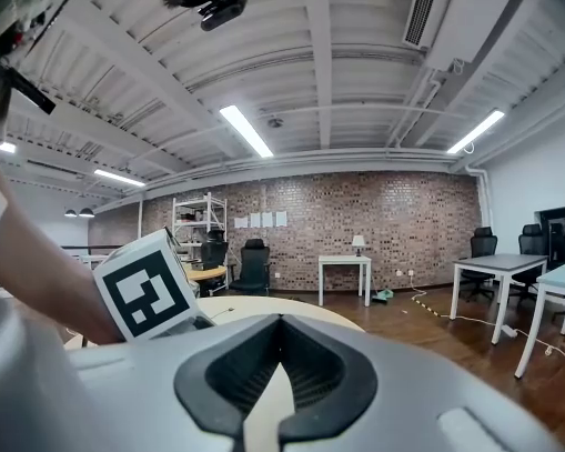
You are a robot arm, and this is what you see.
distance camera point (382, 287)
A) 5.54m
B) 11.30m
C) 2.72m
C)
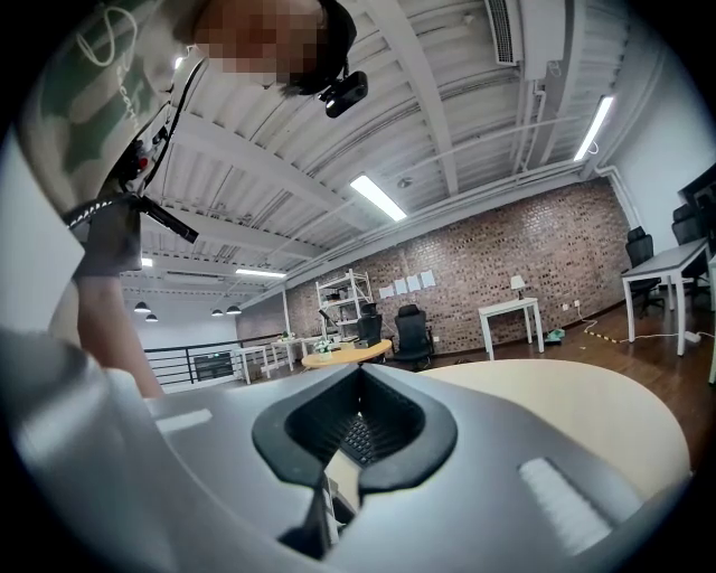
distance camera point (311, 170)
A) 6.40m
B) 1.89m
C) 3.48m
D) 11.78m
B)
